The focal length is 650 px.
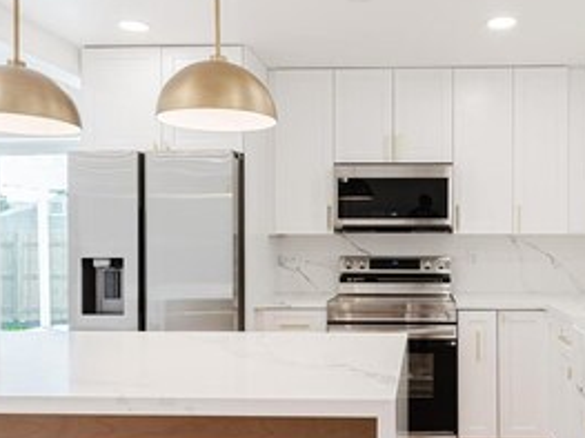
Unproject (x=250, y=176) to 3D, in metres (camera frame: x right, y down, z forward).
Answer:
(-0.21, -0.23, 3.80)

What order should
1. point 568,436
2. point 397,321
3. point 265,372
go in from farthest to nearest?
point 397,321, point 568,436, point 265,372

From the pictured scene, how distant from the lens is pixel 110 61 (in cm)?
394

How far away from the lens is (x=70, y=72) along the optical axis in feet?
13.0

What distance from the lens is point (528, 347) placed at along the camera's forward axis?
3602 mm

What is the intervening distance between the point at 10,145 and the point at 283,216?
2.35m

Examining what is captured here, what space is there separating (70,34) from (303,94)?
4.35 feet

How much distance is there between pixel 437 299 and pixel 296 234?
1.03 m

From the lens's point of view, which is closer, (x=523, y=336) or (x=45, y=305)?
(x=523, y=336)

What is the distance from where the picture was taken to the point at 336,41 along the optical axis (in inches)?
143

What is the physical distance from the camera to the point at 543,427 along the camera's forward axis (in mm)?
3553

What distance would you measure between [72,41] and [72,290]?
1.37 meters

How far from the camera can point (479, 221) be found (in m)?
3.97

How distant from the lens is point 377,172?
13.2ft

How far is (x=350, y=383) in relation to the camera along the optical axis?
4.71 ft

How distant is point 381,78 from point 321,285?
142 cm

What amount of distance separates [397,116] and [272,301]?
138 cm

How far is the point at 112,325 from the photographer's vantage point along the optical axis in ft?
12.1

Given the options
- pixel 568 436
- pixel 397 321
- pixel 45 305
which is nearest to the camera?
pixel 568 436

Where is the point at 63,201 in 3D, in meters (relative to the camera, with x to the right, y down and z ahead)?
(-1.66, -0.12, 5.26)

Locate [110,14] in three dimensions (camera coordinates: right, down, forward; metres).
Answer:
(-0.84, -0.98, 3.38)

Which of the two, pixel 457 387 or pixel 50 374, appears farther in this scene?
pixel 457 387
